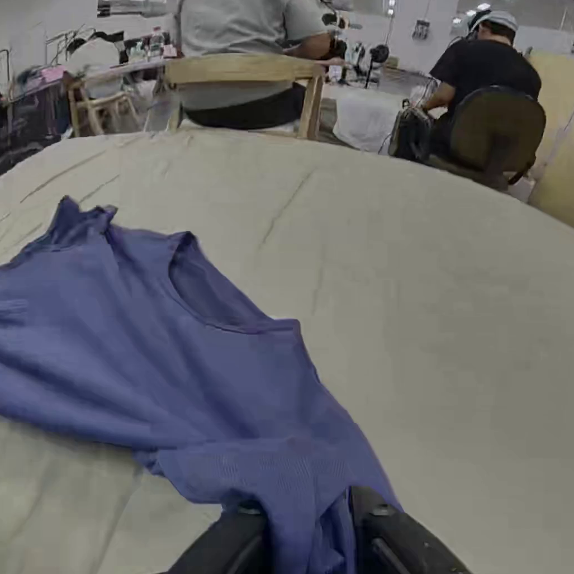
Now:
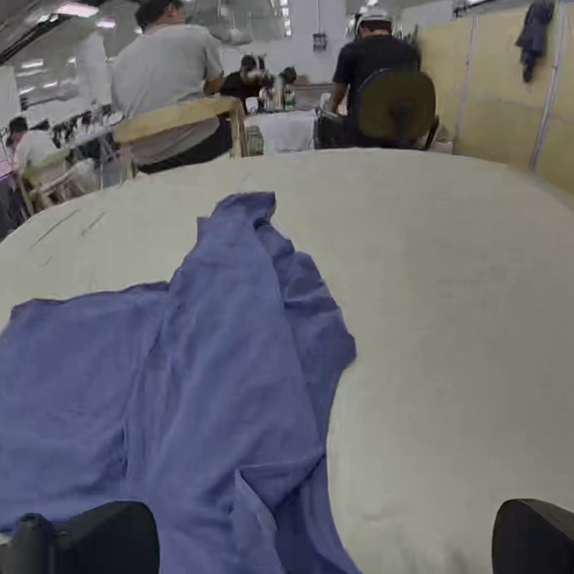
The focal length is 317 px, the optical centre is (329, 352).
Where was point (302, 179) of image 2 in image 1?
[378, 213]
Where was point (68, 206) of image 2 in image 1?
[90, 146]
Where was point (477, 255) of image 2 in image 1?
[569, 449]
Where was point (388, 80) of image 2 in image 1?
[499, 100]
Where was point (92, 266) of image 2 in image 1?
hidden
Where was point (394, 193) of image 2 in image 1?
[491, 282]
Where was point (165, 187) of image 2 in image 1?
[200, 161]
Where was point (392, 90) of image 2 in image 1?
[499, 113]
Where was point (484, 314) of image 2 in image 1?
[547, 570]
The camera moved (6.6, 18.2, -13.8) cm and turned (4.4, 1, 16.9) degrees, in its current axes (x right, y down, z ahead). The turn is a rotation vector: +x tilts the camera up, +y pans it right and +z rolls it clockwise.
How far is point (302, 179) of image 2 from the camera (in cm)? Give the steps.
Same point in image 1: (378, 213)
Lens distortion: too large to triangulate
Estimated depth ≈ 63.5 cm
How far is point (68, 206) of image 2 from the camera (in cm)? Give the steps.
Same point in image 1: (90, 146)
Lens distortion: too large to triangulate
Estimated depth ≈ 74.7 cm
